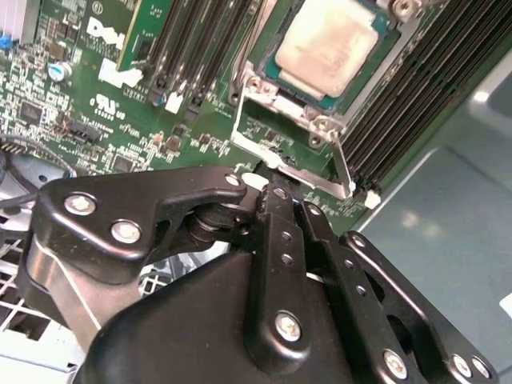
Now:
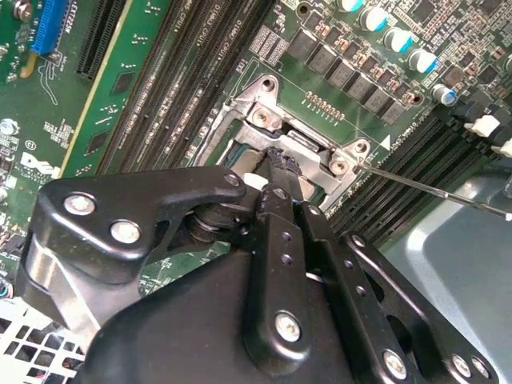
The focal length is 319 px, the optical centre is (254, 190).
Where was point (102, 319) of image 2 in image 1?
on the gripper
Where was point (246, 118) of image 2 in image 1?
out of view
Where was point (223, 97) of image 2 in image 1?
out of view
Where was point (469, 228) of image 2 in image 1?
out of view
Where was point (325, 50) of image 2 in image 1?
out of view
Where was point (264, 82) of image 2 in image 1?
out of view
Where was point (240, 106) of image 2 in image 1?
out of view
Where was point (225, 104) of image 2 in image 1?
out of view
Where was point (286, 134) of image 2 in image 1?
out of view
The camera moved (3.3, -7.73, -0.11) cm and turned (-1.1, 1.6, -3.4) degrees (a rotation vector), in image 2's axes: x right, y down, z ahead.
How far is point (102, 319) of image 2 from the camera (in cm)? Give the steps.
Same point in image 1: it moves with the camera, so can't triangulate
Estimated depth: about 5.9 cm
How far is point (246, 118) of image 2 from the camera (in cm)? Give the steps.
Same point in image 1: out of view, so can't triangulate
Estimated depth: about 14.6 cm
